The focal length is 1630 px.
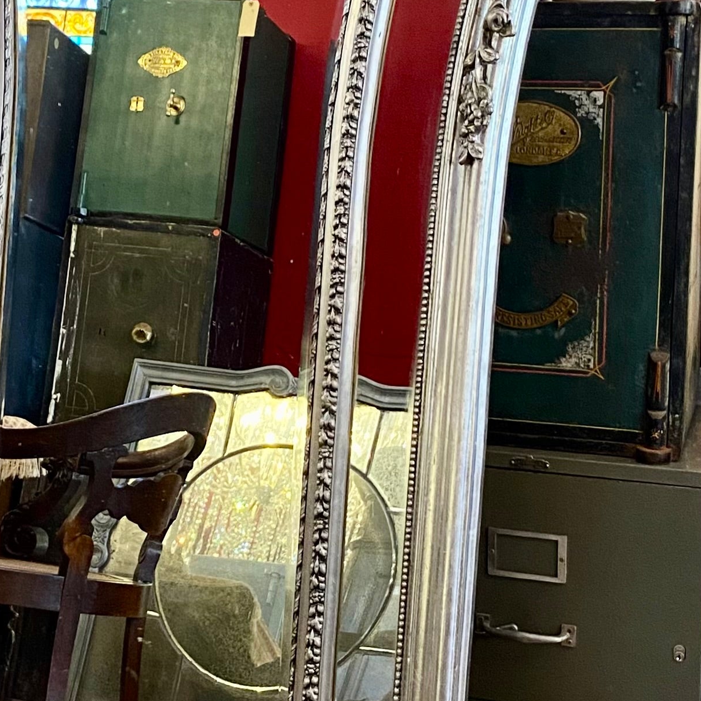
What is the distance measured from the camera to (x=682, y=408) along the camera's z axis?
2.50 metres

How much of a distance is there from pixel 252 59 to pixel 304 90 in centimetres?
10

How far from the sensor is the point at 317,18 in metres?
2.32

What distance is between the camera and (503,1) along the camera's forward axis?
2.22m

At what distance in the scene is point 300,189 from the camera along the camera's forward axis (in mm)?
2324

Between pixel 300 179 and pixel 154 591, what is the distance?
2.08 ft

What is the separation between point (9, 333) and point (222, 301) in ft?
1.10

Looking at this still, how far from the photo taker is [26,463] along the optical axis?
2.43m

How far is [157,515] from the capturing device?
2.39 metres

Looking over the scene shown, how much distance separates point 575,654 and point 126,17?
3.79 ft

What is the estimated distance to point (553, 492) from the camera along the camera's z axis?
2463 millimetres

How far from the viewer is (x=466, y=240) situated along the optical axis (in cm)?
225

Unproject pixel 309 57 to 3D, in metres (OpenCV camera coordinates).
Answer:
(-0.06, -0.42, 2.32)

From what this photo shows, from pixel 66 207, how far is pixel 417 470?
661 mm

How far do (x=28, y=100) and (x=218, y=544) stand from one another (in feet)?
2.36

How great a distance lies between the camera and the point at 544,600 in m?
2.48

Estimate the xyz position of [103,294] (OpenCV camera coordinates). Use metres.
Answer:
(-0.37, -0.08, 2.43)

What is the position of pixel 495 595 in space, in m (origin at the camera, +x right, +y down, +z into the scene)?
(0.21, 0.36, 2.50)
